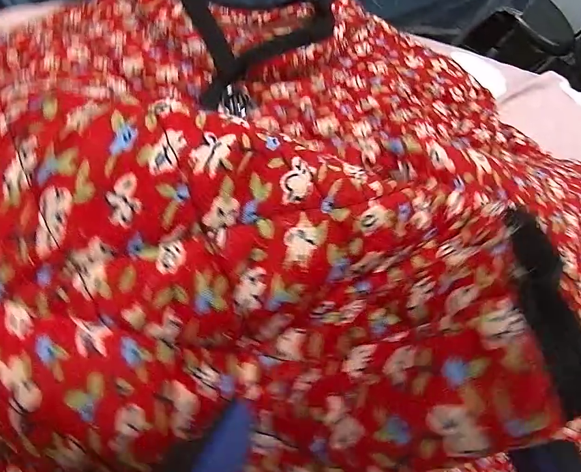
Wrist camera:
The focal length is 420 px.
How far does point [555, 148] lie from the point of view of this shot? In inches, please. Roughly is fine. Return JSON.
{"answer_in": 16}

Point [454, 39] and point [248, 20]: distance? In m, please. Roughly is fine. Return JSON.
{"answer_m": 0.87}

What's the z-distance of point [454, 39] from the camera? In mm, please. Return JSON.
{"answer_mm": 938}

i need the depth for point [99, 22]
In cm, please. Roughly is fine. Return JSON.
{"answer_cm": 26}

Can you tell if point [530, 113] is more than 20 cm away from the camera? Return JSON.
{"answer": true}

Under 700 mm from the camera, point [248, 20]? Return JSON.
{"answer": true}

